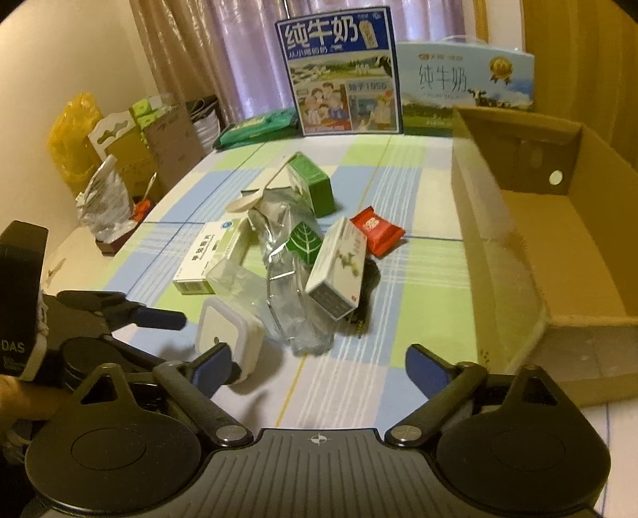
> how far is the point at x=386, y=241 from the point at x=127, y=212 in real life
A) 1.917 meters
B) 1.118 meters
B) 1.118 meters
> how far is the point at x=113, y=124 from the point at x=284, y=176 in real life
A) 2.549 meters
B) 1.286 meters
B) 1.286 meters
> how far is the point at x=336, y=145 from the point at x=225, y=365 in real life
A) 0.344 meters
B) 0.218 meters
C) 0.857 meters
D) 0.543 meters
D) 0.543 meters
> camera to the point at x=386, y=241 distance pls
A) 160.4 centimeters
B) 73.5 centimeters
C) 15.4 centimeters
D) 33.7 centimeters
D) 33.7 centimeters
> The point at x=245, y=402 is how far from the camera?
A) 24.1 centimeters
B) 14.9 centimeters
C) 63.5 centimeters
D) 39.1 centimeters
A) 24.1 centimeters
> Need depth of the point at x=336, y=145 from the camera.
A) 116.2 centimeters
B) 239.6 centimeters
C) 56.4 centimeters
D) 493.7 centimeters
C) 56.4 centimeters
